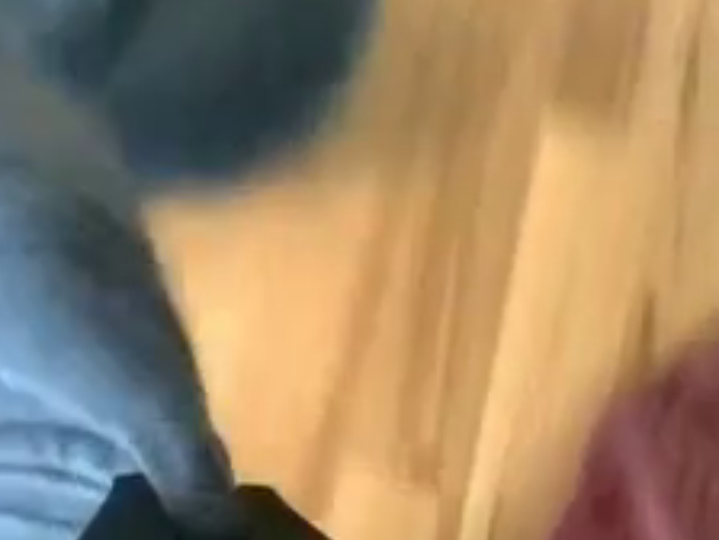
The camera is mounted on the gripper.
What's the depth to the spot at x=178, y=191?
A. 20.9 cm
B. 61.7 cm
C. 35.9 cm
C.
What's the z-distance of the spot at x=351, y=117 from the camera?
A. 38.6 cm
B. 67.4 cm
A.
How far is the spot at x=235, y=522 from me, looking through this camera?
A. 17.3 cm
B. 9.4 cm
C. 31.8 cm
B.
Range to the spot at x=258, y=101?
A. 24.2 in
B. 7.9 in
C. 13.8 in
C.
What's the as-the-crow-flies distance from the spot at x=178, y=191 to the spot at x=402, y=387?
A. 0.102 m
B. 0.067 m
A.
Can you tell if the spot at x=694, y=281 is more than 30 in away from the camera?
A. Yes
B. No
B.
